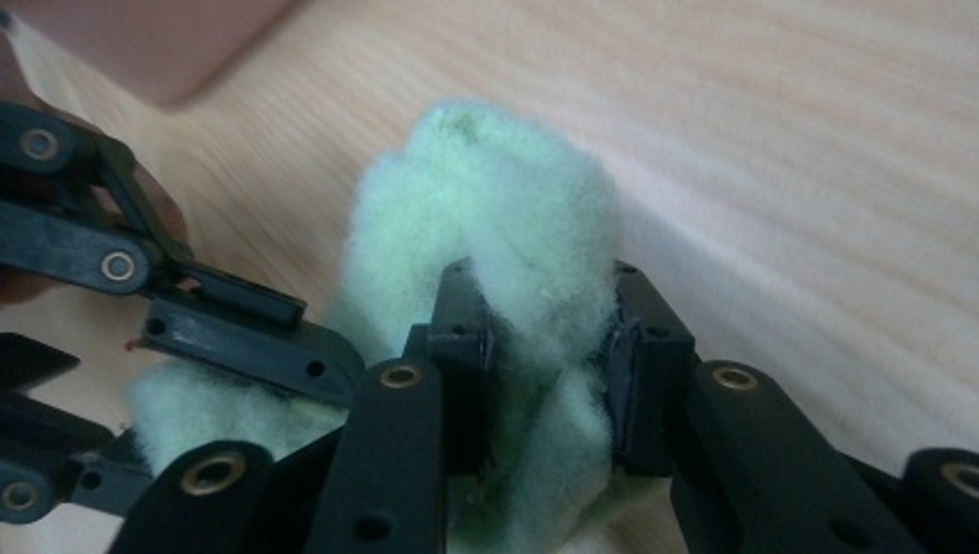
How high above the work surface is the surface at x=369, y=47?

approx. 0.0 cm

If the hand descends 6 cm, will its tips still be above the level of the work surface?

no

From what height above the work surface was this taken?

approx. 13.4 cm

